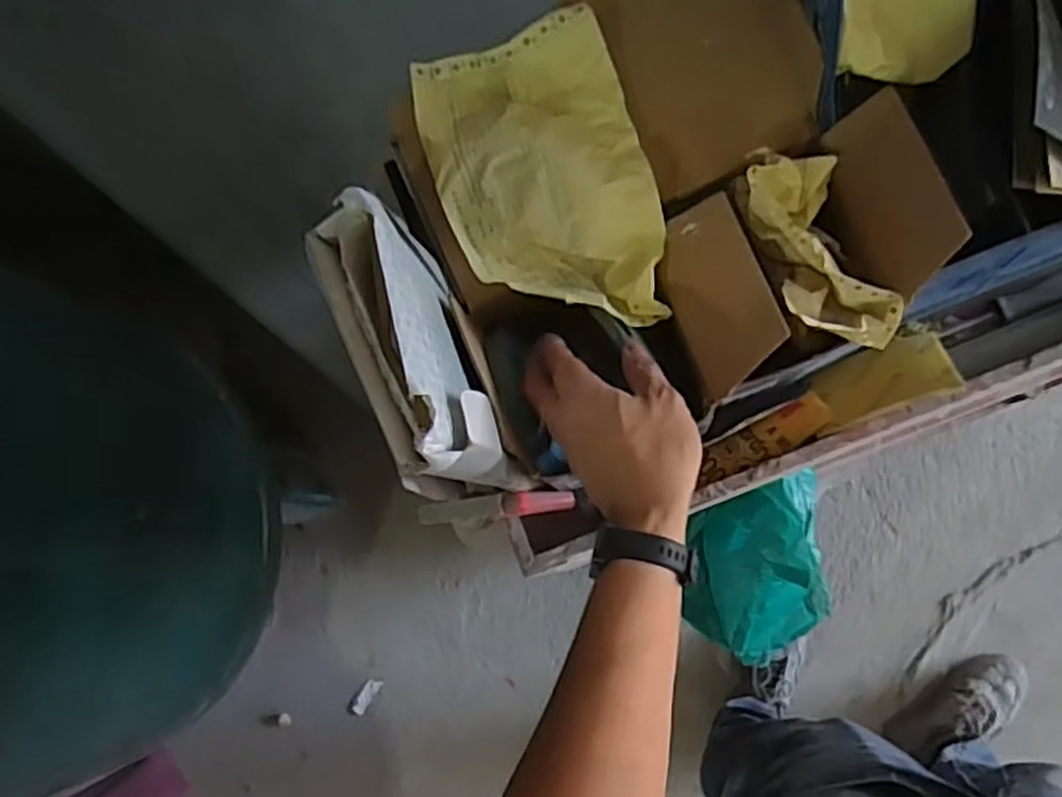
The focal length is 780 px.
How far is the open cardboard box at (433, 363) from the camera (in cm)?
45.8
